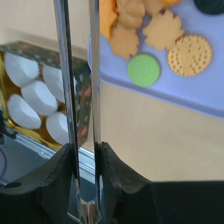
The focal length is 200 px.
Wider than 0.07 metres? I mean the cookies @ [160, 30].
[A] No
[B] Yes
Answer: A
